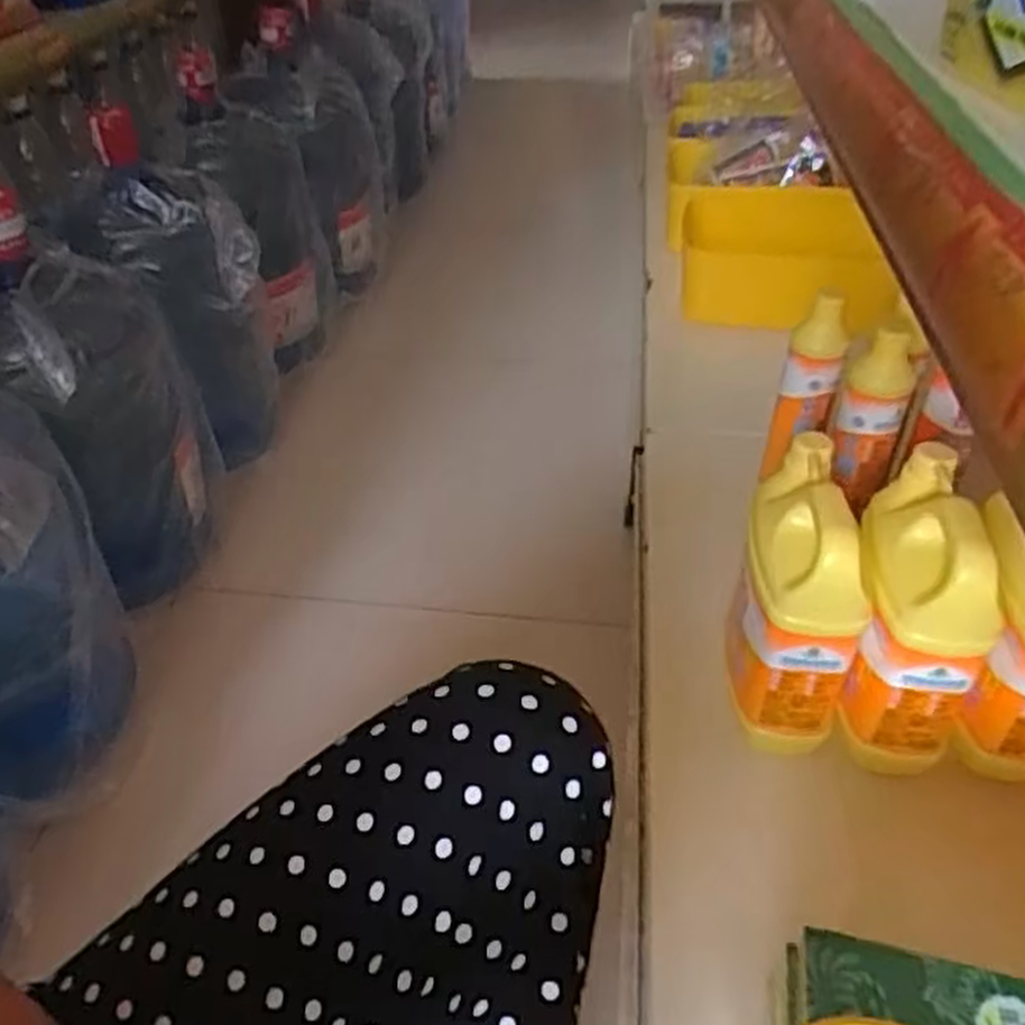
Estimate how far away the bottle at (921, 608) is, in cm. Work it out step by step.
Endpoints: (943, 444), (905, 774)
Real size ≈ 24.1 cm
Size in pixels = √((943 − 905)² + (774 − 444)²) = 332 px
Focal length ≈ 900 px
Distance = focal length × real size / size in pixels = 900 × 24.1 / 332 = 65.3 cm
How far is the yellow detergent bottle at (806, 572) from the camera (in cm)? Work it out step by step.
Endpoints: (825, 434), (762, 746)
Real size ≈ 24.1 cm
Size in pixels = √((825 − 762)² + (746 − 434)²) = 318 px
Distance = focal length × real size / size in pixels = 900 × 24.1 / 318 = 68.2 cm
